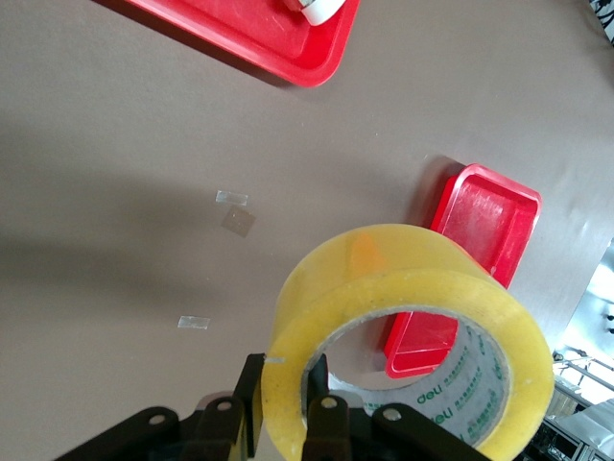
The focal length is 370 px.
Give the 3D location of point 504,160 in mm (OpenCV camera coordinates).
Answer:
(308, -117, 587)

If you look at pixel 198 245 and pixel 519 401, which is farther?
pixel 198 245

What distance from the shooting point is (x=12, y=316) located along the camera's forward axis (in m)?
0.286

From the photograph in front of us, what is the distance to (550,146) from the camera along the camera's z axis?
0.651m

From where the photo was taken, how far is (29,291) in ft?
0.938

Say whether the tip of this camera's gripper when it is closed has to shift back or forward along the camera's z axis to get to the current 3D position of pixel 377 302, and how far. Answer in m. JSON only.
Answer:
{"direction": "back", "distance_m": 0.037}

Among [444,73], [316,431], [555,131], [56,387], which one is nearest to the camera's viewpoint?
[316,431]

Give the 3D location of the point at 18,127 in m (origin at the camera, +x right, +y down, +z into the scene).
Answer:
(-0.198, -0.073, 0.250)

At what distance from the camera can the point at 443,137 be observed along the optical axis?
48.9cm

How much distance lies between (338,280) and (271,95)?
258 millimetres

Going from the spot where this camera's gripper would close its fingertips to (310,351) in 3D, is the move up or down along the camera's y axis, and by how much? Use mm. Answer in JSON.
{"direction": "up", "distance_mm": 20}

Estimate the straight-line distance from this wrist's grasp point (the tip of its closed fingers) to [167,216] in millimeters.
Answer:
213

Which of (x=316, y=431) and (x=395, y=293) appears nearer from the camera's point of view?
(x=316, y=431)

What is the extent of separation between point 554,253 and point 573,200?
0.121 meters

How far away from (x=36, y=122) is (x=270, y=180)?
0.622 ft

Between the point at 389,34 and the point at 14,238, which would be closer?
the point at 14,238

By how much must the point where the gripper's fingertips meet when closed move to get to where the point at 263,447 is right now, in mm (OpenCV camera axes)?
(-53, 225, 336)

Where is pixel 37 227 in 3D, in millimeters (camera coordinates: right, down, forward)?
(-203, -6, 275)

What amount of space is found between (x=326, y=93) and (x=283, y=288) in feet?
0.862

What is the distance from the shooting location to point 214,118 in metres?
0.319

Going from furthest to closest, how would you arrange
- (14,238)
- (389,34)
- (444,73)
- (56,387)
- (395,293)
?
(444,73) → (389,34) → (56,387) → (14,238) → (395,293)

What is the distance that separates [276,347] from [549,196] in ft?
2.486

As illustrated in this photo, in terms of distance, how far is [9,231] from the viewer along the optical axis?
266 millimetres

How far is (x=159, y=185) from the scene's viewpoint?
31.3 centimetres

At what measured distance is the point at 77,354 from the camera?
323mm

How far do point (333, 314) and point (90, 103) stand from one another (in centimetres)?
24.9

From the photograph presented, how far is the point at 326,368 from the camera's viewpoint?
149 mm
